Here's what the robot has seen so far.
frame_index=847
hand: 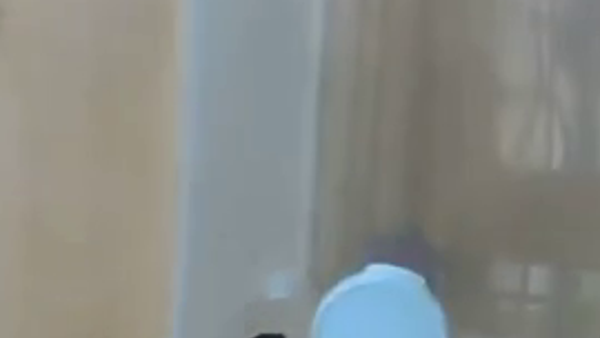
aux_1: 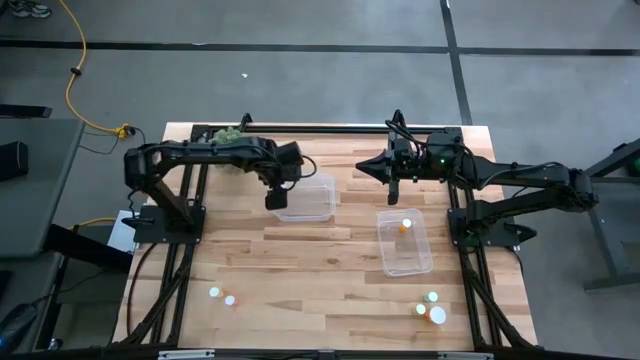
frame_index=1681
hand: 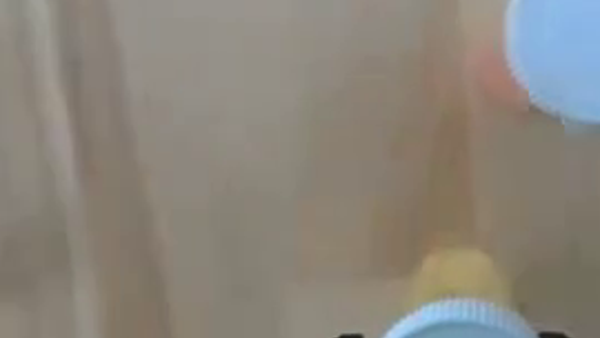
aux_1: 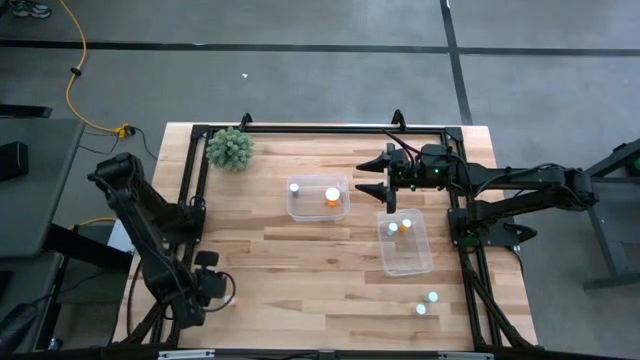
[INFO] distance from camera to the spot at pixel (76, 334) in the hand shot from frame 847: 8.7in.
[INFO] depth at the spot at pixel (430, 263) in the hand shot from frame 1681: 6.6in.
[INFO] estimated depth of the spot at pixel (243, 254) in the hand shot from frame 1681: 6.8in.
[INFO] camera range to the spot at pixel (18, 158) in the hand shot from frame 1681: 7.0in.
